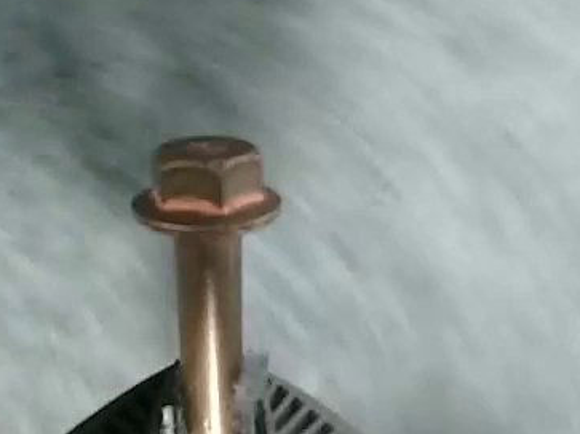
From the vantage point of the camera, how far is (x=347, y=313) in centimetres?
16.4

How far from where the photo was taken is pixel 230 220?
0.325ft

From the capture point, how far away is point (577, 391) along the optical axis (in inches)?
7.19

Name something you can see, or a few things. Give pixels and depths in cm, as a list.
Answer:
- copper bolt (208, 268): 10.1 cm

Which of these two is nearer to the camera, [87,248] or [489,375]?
[87,248]

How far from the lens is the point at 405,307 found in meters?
0.167

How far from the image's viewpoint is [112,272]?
0.150m

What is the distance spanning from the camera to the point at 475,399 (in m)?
0.176

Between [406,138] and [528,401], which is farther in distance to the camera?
[528,401]

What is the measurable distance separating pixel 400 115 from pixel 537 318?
61 millimetres

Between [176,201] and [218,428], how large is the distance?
0.037 m

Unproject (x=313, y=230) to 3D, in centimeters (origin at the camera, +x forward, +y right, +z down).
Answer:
(15.8, 0.5, 0.3)

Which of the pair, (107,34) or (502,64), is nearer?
(107,34)

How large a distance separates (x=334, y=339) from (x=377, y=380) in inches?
0.61

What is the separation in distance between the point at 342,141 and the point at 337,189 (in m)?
0.010

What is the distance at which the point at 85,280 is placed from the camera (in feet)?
0.487

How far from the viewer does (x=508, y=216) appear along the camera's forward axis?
169 mm

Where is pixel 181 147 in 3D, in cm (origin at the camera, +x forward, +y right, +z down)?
(10.2, -1.5, -1.0)
